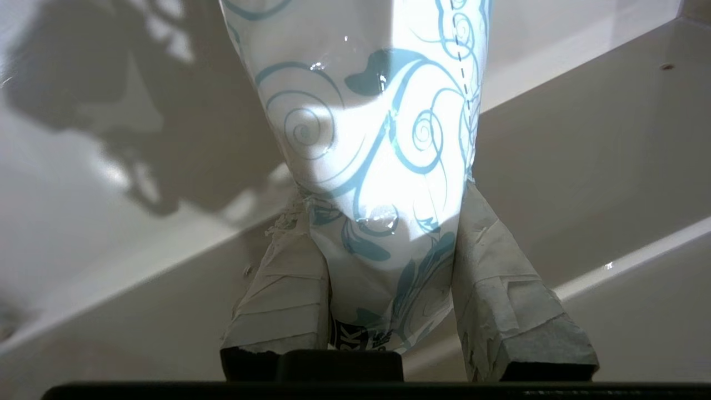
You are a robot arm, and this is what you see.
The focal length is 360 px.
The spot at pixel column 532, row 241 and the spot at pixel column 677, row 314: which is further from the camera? The spot at pixel column 532, row 241.
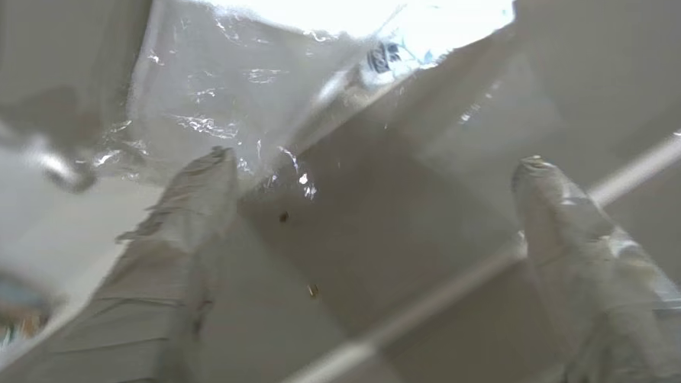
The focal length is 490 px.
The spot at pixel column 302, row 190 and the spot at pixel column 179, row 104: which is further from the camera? The spot at pixel column 302, row 190.
